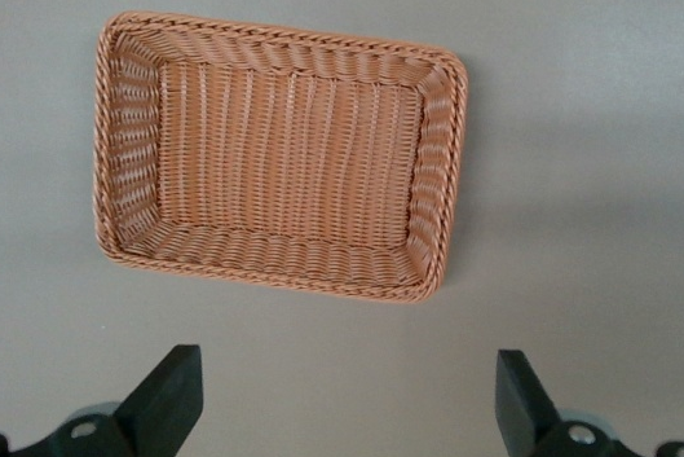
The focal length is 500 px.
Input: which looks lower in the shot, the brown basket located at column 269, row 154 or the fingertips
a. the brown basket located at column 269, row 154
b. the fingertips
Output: b
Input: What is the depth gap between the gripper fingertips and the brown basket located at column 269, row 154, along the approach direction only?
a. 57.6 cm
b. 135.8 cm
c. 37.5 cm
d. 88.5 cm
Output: c
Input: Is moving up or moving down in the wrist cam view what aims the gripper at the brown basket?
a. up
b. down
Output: a
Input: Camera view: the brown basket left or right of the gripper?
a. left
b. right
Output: a
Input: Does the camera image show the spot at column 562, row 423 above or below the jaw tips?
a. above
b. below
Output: b
